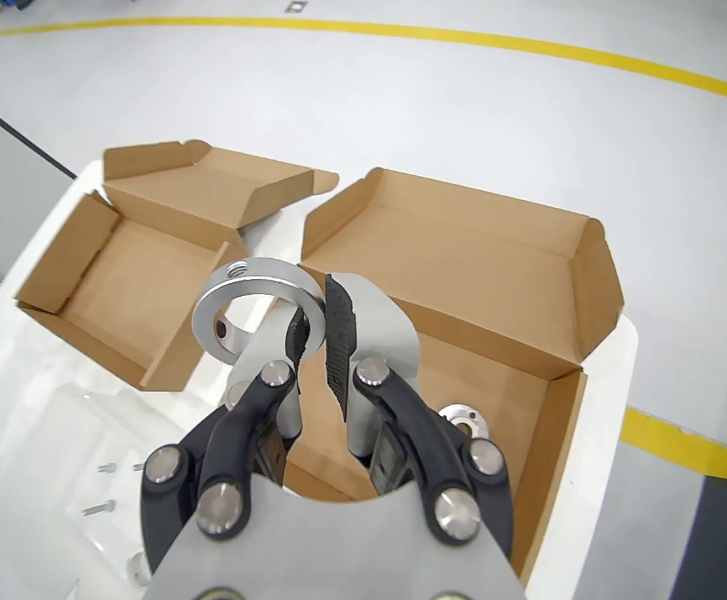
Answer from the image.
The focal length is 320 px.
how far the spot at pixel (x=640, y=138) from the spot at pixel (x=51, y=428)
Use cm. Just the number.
191.2

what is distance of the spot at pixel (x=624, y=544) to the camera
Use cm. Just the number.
85.7

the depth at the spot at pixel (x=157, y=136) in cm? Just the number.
168.2

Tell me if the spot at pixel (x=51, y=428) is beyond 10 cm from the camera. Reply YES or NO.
YES

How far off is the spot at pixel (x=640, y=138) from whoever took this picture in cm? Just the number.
122.7

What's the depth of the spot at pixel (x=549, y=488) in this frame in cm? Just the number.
26.4

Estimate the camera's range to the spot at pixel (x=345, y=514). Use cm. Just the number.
5.8

